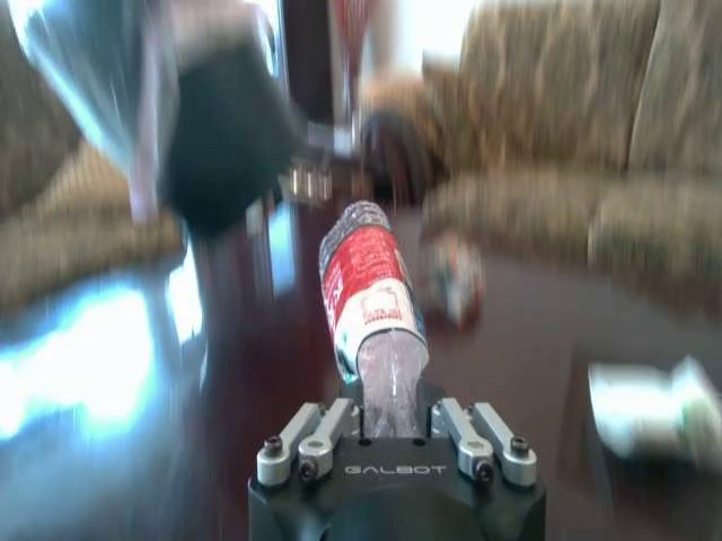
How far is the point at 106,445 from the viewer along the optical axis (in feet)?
1.166

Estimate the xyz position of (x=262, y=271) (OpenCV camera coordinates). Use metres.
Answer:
(-0.179, -0.008, 0.645)

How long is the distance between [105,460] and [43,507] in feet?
0.172

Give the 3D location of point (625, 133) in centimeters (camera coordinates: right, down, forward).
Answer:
(94.0, -38.7, 130.5)

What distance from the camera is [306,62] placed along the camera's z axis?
7.894 ft

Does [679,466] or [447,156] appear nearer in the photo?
[679,466]

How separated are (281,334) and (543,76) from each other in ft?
4.680

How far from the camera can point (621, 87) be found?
130.8cm

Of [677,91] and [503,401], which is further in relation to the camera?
[677,91]

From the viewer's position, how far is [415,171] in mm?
1323

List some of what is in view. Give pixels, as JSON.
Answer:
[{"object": "bottle", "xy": [370, 302]}]

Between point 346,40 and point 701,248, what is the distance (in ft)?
6.223

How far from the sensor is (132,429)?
37.1cm

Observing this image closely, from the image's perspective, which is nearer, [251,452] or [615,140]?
[251,452]

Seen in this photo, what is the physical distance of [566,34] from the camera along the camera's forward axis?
1.397 metres

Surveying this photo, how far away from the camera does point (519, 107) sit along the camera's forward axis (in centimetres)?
151.0

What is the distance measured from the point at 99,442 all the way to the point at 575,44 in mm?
1672

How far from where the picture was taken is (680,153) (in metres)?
1.203
